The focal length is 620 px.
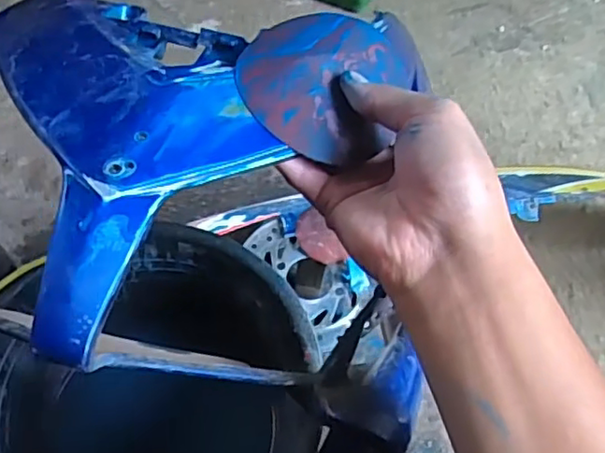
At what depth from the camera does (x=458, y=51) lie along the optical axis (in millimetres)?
1143

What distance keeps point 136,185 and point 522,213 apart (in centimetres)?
63.7

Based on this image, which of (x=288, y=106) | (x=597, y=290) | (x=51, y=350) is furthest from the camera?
(x=597, y=290)

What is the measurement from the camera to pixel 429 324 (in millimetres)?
273

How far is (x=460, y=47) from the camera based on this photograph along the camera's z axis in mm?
1150

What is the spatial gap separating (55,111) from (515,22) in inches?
43.91

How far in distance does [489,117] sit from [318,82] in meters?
0.805

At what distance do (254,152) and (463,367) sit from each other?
0.134m

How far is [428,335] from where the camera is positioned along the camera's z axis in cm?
27.5

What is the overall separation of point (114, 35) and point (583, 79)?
1011mm

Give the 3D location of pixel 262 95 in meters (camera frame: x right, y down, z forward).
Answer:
(-0.021, -0.066, 0.311)

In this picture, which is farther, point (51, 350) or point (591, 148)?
point (591, 148)

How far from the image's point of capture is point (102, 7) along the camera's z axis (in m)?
0.378

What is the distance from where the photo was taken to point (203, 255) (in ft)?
2.127

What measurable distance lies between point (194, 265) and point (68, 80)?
0.378m

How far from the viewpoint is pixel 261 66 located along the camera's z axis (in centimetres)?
32.3

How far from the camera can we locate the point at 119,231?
24.9 cm

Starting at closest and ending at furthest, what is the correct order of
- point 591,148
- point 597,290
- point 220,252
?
point 220,252
point 597,290
point 591,148

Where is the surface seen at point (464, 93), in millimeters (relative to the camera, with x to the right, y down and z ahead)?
(281, -232, 1087)

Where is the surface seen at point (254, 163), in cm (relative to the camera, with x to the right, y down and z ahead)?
(-2.3, -3.0, 29.4)

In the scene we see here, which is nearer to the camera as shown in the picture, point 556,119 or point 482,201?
point 482,201

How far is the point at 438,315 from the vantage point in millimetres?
271

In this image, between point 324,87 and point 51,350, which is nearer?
point 51,350
